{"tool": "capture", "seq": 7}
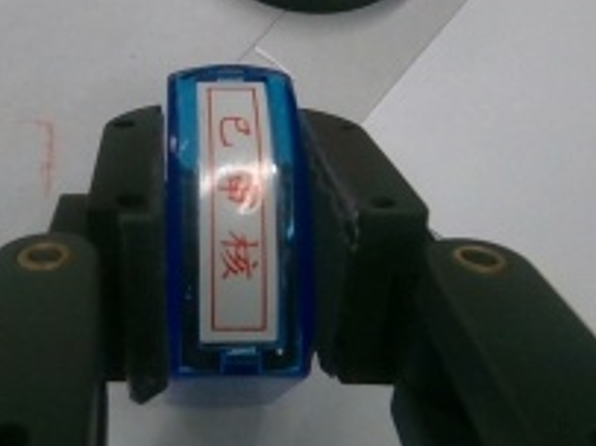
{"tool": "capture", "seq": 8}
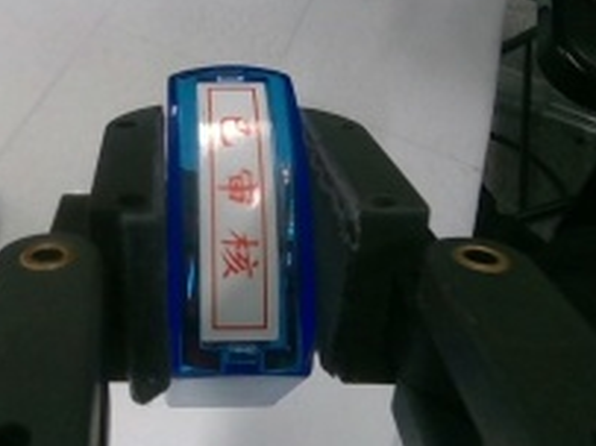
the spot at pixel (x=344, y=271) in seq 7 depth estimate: 9.0 cm
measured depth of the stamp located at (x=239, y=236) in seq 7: 9.9 cm
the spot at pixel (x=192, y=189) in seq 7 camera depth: 9.9 cm
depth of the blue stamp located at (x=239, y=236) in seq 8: 10.0 cm
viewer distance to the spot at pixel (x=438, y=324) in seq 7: 7.9 cm
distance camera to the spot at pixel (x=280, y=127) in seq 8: 10.6 cm
